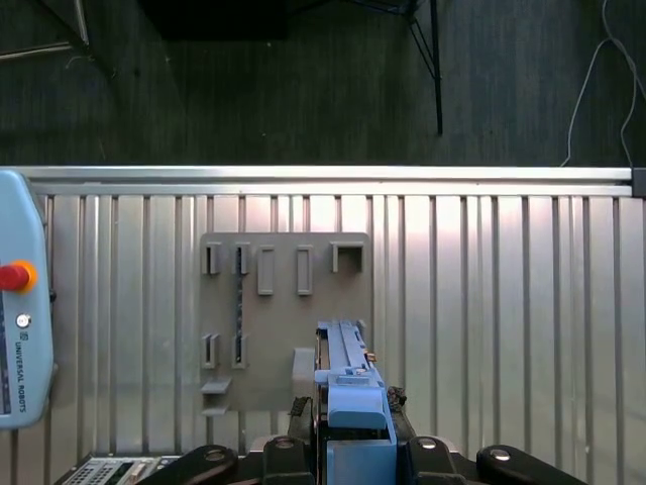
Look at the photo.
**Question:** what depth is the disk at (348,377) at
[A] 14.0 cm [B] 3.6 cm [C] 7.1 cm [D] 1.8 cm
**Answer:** A

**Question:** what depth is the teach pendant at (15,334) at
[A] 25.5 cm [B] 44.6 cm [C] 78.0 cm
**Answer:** B

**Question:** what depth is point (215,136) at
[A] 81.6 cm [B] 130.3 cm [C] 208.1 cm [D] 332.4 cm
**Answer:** B

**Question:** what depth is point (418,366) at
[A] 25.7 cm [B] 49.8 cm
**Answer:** B

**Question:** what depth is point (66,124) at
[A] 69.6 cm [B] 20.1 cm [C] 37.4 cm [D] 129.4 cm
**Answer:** D

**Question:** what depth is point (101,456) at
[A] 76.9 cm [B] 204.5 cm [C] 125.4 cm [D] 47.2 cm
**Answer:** D

